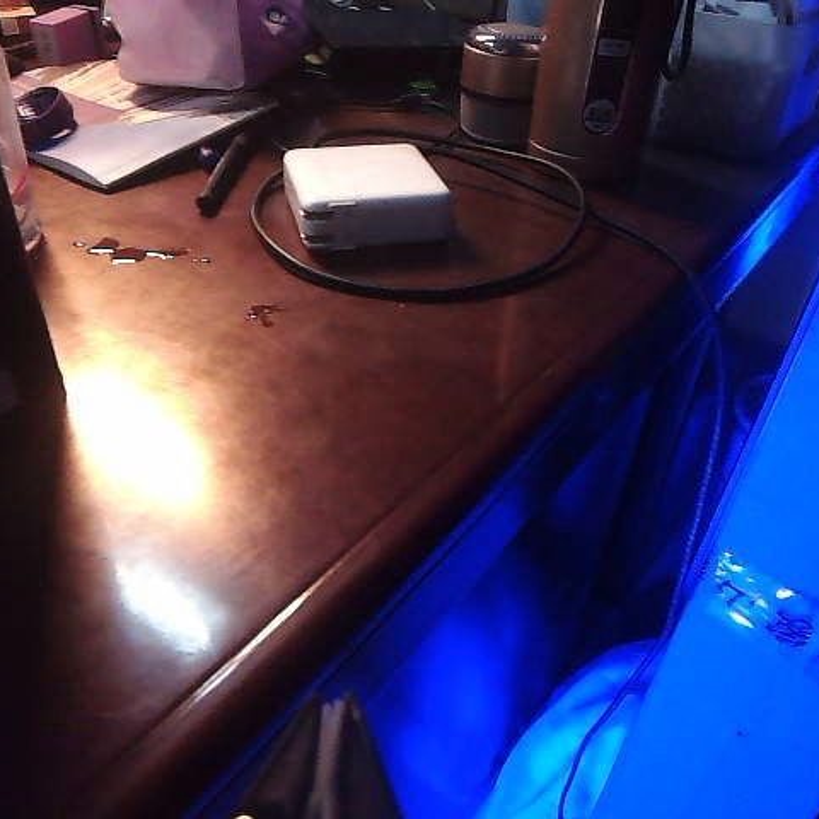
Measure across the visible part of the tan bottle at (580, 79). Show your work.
Physical size ≈ 7.0 cm
Edge pixels: (538, 71), (654, 94)
Apparent size = √((654 − 538)² + (94 − 71)²) = 118 px
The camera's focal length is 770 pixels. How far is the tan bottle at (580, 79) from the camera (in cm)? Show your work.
Distance = focal length × physical size ÷ apparent size = 770 × 7.0 ÷ 118 = 45.7 cm
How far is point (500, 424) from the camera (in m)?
0.30
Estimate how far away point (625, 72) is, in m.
0.45
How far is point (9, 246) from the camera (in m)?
0.26
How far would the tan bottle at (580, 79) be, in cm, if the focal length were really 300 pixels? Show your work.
Distance = focal length × physical size ÷ apparent size = 300 × 7.0 ÷ 118 = 17.8 cm
